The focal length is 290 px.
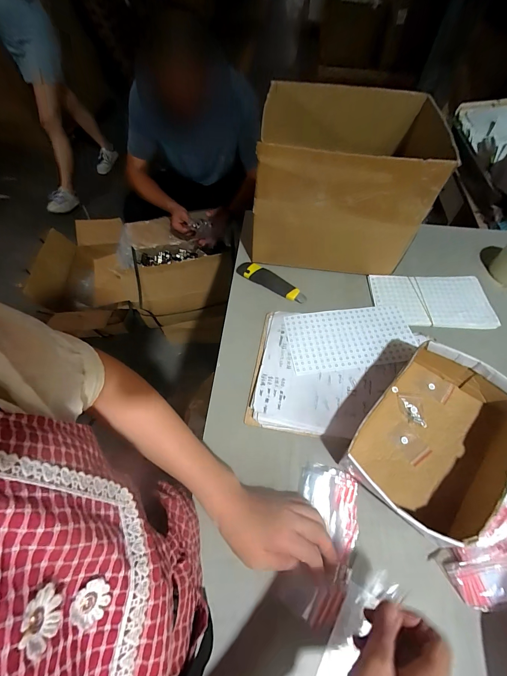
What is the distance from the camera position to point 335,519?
39.2cm

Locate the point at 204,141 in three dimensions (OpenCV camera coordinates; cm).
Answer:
(-19.3, -77.0, 115.2)

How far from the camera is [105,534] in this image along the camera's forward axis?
20.0 cm

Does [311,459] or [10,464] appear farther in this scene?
[311,459]

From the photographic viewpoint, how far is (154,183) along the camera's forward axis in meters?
1.33

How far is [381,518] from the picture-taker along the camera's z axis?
40.0 centimetres

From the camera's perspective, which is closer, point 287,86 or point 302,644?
point 302,644

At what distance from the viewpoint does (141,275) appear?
1.01m

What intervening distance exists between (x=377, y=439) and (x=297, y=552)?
7.66 inches

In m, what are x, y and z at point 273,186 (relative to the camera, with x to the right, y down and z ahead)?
(0.033, -0.244, 0.472)

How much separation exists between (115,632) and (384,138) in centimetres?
79.4

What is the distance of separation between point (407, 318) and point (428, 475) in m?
0.27

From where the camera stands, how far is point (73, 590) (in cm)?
18.2

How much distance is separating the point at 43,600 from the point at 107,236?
67.61 inches

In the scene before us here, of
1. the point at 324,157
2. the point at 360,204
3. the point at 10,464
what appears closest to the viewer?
the point at 10,464

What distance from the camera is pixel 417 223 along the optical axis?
0.48 meters

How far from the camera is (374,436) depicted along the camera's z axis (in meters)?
0.44

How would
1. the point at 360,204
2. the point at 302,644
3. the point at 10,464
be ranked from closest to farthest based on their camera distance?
the point at 10,464
the point at 302,644
the point at 360,204

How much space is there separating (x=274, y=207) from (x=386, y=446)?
0.43m

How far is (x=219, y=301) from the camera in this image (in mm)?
1034

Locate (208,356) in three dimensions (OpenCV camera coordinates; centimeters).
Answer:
(-20.9, 8.5, 136.3)

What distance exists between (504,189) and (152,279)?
3.426ft

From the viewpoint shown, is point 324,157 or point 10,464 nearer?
point 10,464
